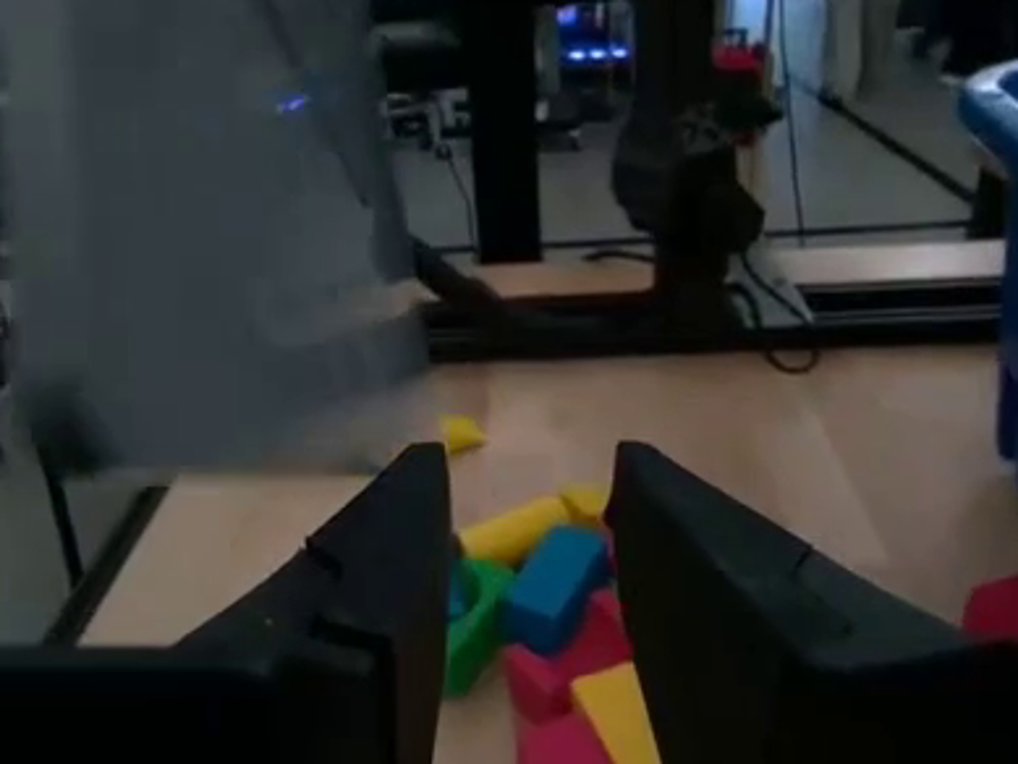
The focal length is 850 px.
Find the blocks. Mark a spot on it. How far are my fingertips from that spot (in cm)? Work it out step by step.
Where the fingertips would meet: pixel (519, 478), depth ≈ 10.9 cm
Blocks: pixel (548, 592), depth ≈ 39.1 cm
Forward = object depth - fingertip depth = 39.1 - 10.9 = 28.2 cm
Right of the fingertips ≈ 4.1 cm
Down from the fingertips ≈ 10.1 cm
Total distance = sqrt(forward^2 + right^2 + down^2) = sqrt(28.2^2 + 4.1^2 + 10.1^2) = 30.2 cm
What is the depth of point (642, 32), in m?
0.556
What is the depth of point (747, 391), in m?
0.584
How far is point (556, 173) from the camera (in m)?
3.433
